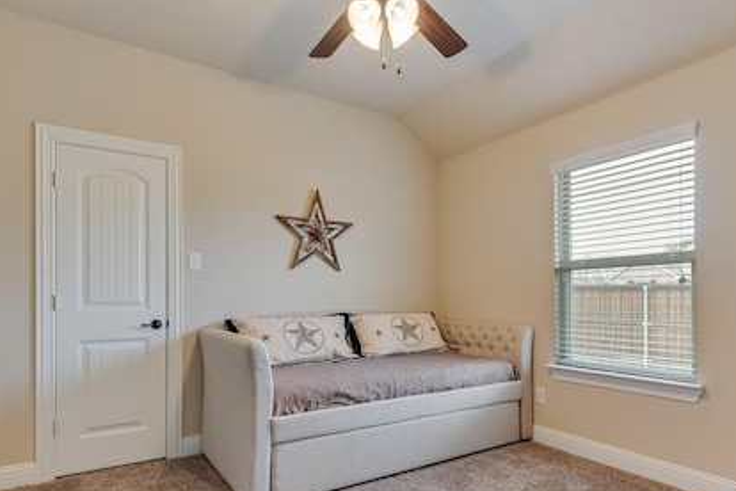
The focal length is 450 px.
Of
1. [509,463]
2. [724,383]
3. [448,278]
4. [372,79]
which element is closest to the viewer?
[724,383]

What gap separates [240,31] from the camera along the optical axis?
286 cm

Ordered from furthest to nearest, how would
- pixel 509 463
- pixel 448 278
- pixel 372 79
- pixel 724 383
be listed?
pixel 448 278, pixel 372 79, pixel 509 463, pixel 724 383

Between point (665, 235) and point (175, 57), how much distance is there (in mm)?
3282

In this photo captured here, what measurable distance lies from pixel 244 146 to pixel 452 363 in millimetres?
2153

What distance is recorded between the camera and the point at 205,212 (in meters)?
3.15

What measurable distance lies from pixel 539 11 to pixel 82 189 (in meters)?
2.84

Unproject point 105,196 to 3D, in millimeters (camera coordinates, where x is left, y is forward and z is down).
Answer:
(1616, 2807, -284)

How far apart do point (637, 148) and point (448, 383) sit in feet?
6.05

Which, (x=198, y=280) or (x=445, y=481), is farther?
(x=198, y=280)

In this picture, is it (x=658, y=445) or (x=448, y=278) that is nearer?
(x=658, y=445)

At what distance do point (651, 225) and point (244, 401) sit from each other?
2554mm

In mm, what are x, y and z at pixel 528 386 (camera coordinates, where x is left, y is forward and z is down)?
(-1183, 3222, 1053)

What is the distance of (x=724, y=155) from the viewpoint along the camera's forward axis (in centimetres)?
243

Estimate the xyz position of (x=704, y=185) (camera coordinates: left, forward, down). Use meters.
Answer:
(-1.82, 2.49, -0.30)

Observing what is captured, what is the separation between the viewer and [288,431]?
2238mm

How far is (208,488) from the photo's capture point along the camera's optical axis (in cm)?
239

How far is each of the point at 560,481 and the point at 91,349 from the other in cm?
289

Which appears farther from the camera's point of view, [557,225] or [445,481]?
[557,225]

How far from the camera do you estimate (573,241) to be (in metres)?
3.16

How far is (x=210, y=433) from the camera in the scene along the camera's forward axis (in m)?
2.73

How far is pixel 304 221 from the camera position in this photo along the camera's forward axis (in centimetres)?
355

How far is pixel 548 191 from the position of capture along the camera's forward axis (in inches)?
131
